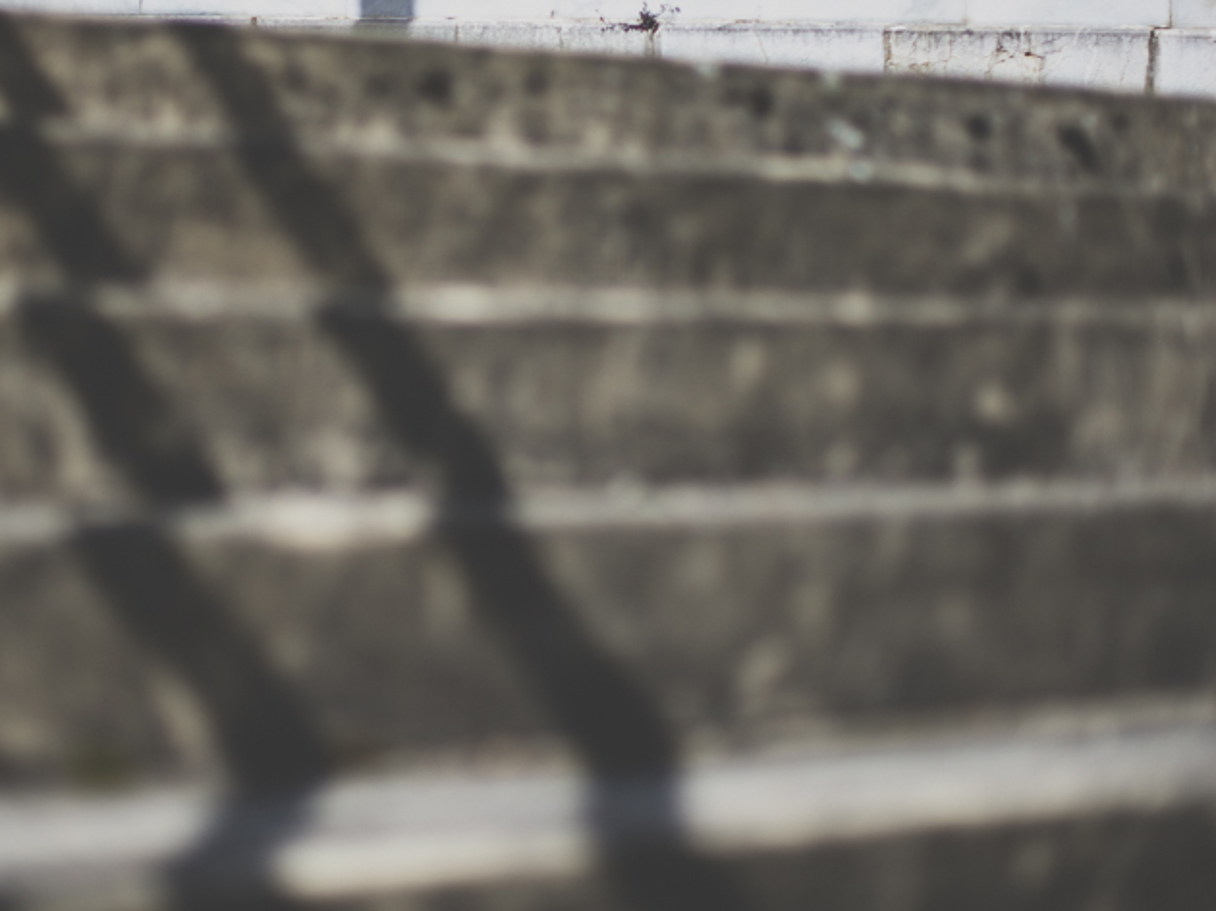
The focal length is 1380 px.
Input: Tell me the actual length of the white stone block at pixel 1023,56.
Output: I'd guess 0.77 metres.
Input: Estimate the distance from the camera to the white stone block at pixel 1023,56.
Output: 4.10 metres or so.
